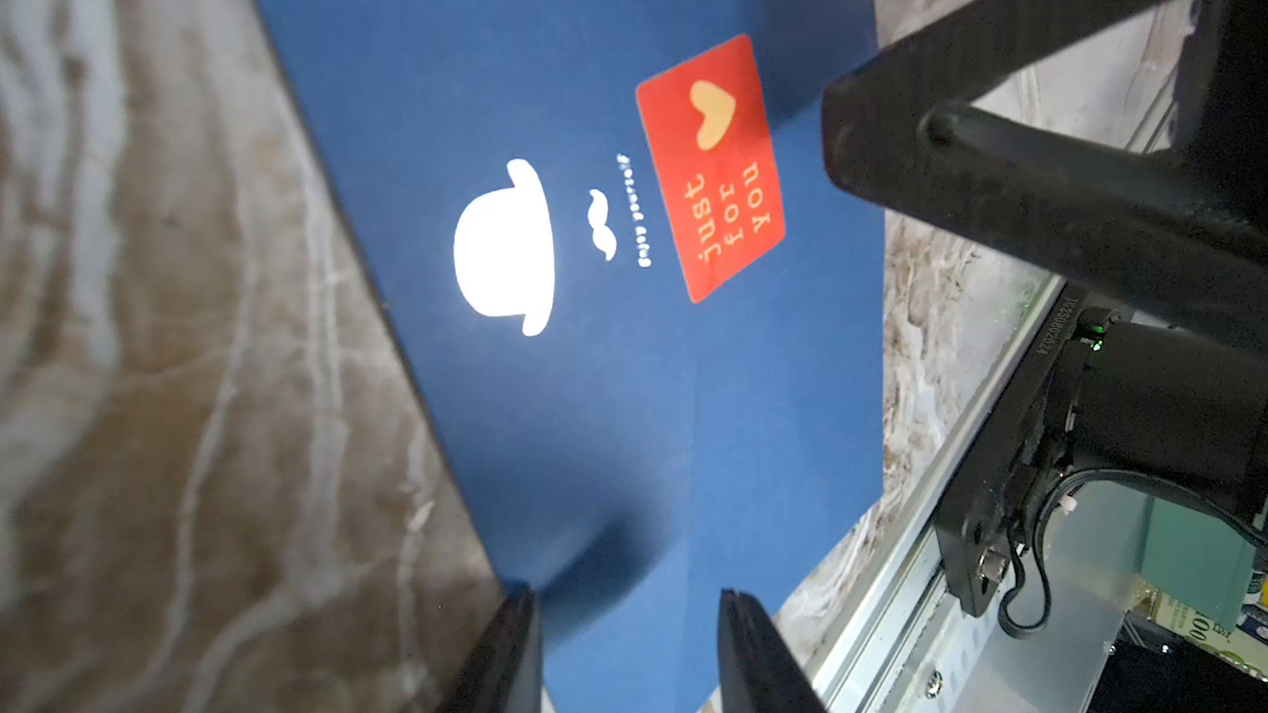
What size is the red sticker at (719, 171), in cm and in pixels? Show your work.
Actual size ≈ 3.8 cm
Edges: (691, 59), (744, 267)
Apparent size = √((744 − 691)² + (267 − 59)²) = 215 px
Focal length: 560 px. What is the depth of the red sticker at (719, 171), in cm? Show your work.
Depth = focal length × actual size / apparent size = 560 × 3.8 / 215 = 9.9 cm
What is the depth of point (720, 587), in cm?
12.7
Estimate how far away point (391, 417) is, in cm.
7.4
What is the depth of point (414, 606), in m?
0.082
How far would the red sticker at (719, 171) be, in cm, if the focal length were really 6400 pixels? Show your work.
Depth = focal length × actual size / apparent size = 6400 × 3.8 / 215 = 113.1 cm
